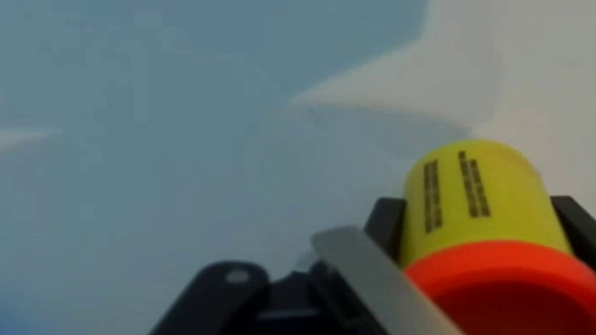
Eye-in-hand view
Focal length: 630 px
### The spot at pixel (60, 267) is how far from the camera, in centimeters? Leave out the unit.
20.9

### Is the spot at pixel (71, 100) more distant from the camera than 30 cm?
Nope

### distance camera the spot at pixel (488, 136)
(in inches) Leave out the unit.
7.2

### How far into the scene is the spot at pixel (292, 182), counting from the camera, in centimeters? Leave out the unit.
19.1

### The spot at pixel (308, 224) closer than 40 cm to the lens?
Yep

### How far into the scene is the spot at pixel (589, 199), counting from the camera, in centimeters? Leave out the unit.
19.4

